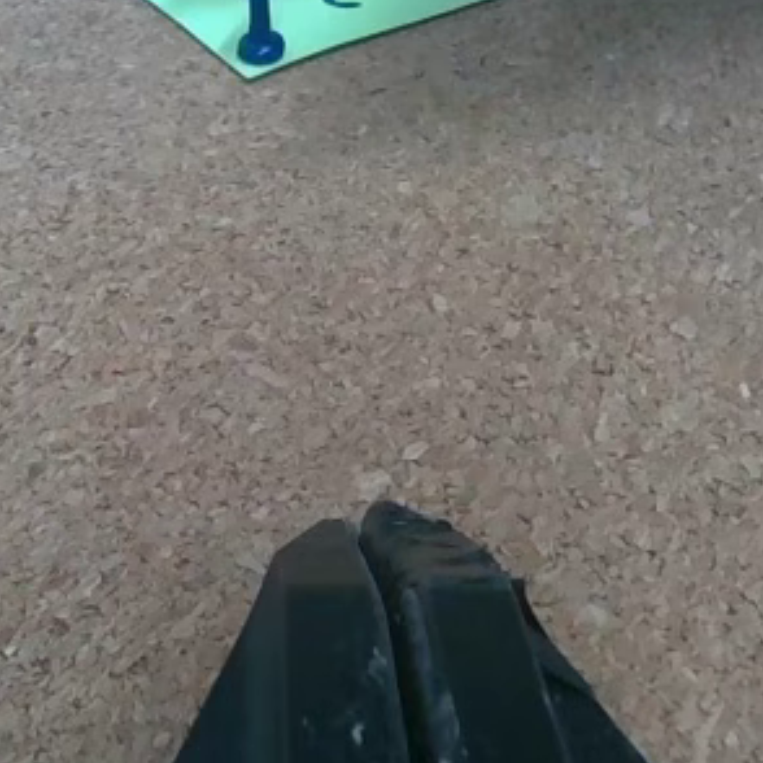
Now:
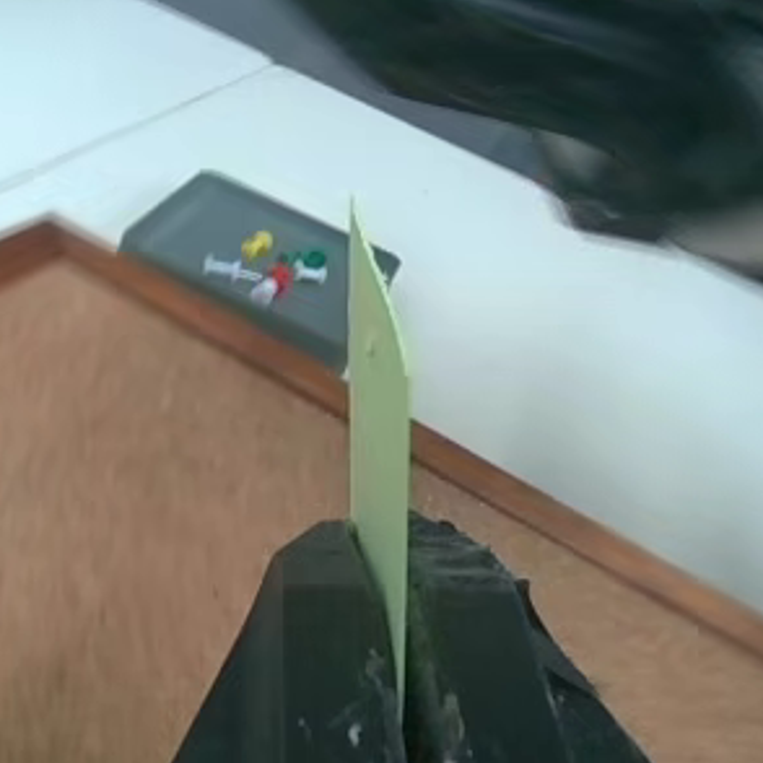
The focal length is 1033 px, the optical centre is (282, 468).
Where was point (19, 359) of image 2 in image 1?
out of view
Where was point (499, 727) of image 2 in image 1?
on the gripper
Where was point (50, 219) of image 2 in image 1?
out of view
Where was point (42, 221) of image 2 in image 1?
out of view
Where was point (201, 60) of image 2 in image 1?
out of view
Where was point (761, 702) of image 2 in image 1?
out of view
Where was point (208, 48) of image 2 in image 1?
out of view
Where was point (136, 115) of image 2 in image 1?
out of view
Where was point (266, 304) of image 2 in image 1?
out of view
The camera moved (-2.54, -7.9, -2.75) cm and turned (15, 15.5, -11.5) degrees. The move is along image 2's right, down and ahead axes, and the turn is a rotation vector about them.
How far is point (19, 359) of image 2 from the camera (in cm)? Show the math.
Match in image 1: out of view, so can't triangulate
Depth by eye ≈ 27.5 cm
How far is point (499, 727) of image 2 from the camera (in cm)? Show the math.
Match in image 1: it moves with the camera, so can't triangulate
Depth by eye ≈ 6.4 cm
